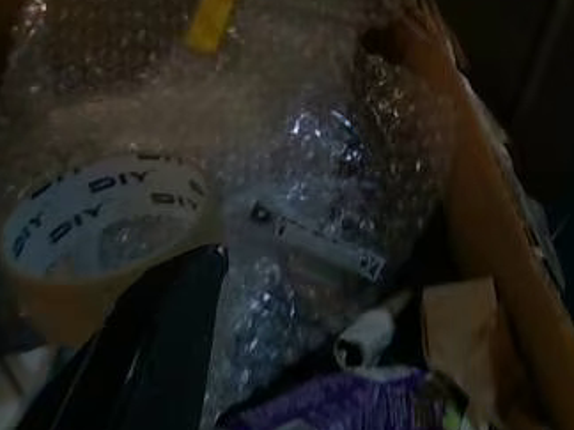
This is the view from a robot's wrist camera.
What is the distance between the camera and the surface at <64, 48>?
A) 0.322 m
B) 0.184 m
A
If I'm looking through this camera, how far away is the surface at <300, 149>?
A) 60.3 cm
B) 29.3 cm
B
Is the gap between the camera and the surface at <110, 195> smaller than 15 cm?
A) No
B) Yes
A
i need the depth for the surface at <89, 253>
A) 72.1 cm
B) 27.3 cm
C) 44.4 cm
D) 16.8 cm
B
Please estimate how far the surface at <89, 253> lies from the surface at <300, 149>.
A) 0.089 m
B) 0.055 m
A
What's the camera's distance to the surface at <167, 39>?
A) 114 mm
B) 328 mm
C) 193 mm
B
